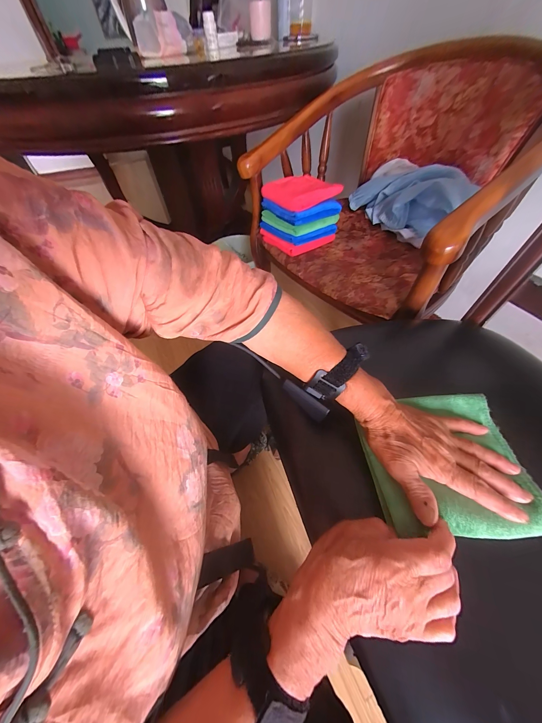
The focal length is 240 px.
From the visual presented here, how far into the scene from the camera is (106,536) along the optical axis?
0.16m

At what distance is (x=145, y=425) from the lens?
219mm

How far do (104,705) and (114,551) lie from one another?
7.7 cm

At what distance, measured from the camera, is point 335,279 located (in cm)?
63.8

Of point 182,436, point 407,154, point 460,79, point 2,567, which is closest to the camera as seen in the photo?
point 2,567

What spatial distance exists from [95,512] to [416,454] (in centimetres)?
27.2

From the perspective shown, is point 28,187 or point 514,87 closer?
point 28,187

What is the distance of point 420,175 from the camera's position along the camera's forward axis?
0.67m

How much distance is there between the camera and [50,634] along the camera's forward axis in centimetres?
11.2

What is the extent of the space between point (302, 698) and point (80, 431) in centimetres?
25.3

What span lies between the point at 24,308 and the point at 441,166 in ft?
3.09

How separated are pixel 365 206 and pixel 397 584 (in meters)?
0.99

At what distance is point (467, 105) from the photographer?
2.001 ft

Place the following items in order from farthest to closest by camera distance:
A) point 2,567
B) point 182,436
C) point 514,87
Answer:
1. point 514,87
2. point 182,436
3. point 2,567

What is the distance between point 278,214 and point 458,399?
0.64 m

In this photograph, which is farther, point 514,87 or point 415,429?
point 514,87

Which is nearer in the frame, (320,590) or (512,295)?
(320,590)

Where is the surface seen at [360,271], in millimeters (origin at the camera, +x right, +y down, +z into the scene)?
(238, -238, 650)

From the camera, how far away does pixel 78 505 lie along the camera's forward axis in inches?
5.50

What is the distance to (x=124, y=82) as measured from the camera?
2.194 ft

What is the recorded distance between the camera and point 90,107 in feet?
2.18

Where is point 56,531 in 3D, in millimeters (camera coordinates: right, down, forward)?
(-112, 89, 128)

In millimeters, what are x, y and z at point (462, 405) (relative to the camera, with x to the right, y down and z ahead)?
(247, 57, 314)
